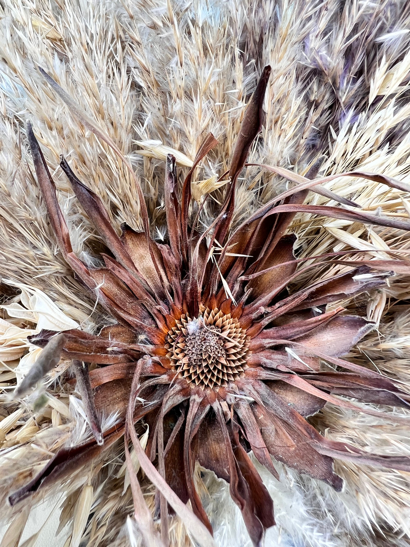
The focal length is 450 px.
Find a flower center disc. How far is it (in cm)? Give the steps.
Pixel: (209, 348)
Edges: (167, 338), (246, 357)
Size in pixels = sqrt((246 - 167)**2 + (357 - 338)**2) = 81 px
Actual size ~ 2.6 cm
Depth = focal length * actual size / size in pixels = 450 * 2.6 / 81 = 14.4 cm
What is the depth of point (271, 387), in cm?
14.6
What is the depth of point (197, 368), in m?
0.142
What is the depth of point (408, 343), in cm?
13.7
